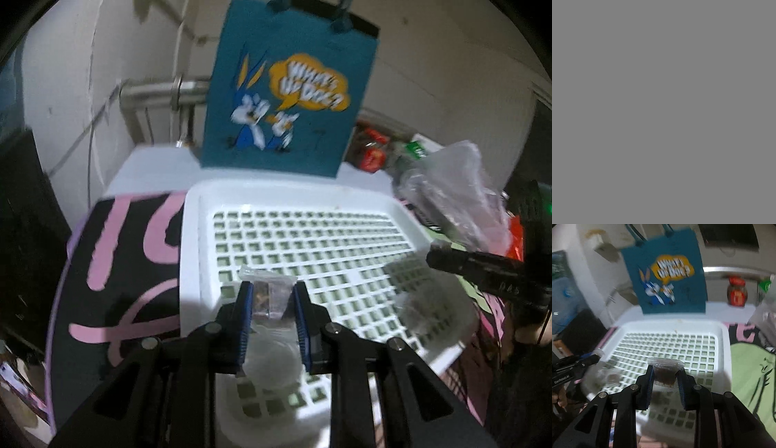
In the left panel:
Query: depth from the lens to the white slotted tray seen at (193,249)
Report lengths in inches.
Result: About 6.1in from the camera.
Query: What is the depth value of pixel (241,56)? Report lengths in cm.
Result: Roughly 22.1cm from the viewpoint.
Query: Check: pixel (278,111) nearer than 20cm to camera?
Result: No
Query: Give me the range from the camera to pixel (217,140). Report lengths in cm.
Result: Maybe 30.2cm.
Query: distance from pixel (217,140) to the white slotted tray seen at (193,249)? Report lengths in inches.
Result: Roughly 8.6in in a straight line.
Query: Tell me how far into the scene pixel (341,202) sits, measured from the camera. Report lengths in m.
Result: That's 0.284m.
